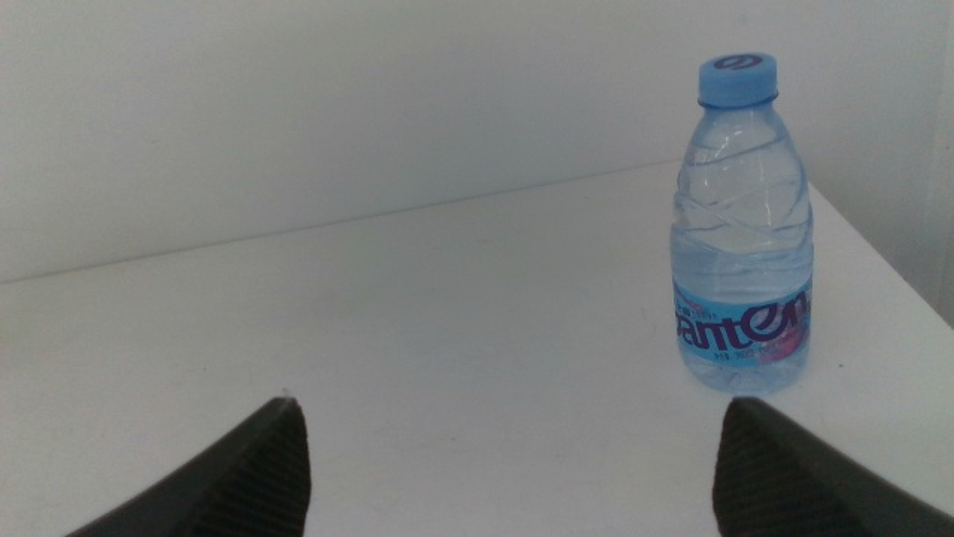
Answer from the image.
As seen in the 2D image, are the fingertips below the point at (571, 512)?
no
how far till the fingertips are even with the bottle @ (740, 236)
18.8 centimetres
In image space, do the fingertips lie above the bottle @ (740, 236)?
no
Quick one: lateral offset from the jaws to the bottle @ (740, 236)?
11.0 centimetres right
